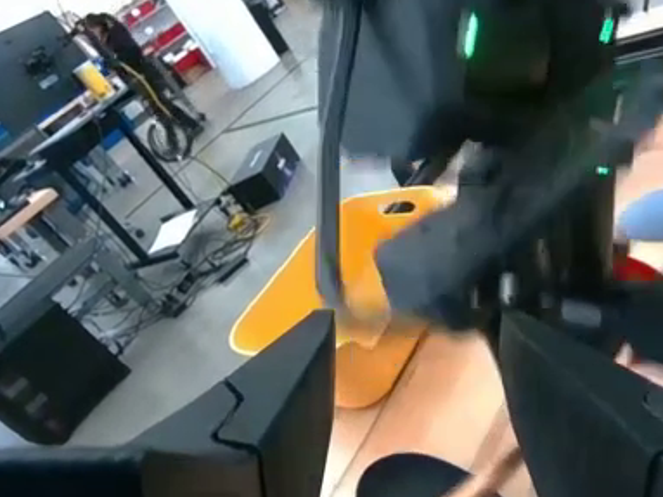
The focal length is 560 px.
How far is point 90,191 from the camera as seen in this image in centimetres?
342.5

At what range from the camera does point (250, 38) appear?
5.523 m

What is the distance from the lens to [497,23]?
157 mm

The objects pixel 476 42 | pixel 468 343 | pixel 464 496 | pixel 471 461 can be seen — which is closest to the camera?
pixel 476 42

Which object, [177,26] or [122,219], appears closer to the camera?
[122,219]

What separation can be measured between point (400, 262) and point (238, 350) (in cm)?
29.4

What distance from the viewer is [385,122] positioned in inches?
6.94

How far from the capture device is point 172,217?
392.8cm

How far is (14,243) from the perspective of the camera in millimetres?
2844

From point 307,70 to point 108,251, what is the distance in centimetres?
293.1

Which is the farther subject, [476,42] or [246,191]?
[246,191]

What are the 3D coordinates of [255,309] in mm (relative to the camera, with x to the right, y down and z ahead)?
(-68, 54, 514)

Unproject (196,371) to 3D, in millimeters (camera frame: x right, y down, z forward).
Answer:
(-581, 532, 2483)

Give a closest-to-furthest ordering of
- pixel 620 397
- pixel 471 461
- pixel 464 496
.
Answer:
1. pixel 620 397
2. pixel 464 496
3. pixel 471 461

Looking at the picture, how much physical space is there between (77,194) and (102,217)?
186mm

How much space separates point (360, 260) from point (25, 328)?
2.418 meters

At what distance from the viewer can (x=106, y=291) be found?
10.836 ft

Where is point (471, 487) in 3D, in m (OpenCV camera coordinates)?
(0.080, 0.136, 0.317)

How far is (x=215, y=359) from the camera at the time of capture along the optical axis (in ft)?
8.164

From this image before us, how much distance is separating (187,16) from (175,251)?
2899 mm

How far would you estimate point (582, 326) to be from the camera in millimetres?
207

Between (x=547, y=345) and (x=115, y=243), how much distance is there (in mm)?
3730

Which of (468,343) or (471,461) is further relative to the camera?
(468,343)
